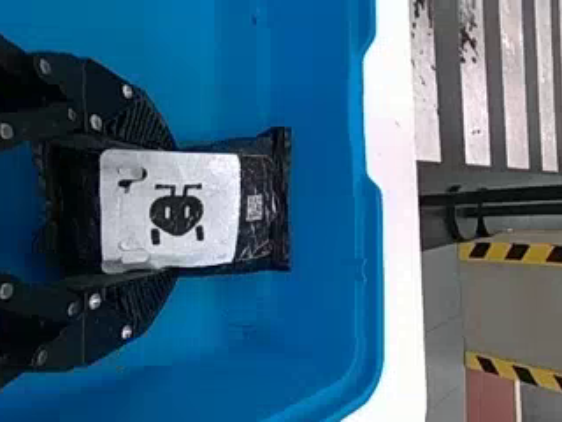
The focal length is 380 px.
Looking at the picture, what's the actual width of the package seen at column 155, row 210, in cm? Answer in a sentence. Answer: The width across the package seen at column 155, row 210 works out to 5.3 cm.
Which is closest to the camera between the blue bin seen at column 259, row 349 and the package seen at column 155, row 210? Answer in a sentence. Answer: Between the blue bin seen at column 259, row 349 and the package seen at column 155, row 210, the one that comes first in depth is the package.
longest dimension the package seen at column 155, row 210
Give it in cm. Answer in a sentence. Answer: The length of the package seen at column 155, row 210 is about 11.3 cm.
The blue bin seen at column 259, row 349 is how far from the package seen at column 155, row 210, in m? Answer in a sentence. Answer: The real-world distance between the package seen at column 155, row 210 and the blue bin seen at column 259, row 349 is approximately 0.119 m.
